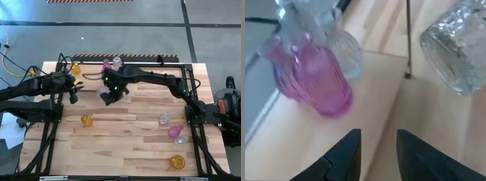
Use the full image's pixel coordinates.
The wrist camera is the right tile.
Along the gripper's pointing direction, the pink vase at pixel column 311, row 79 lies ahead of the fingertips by 17 cm.
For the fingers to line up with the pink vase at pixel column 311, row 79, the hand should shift 7 cm left.
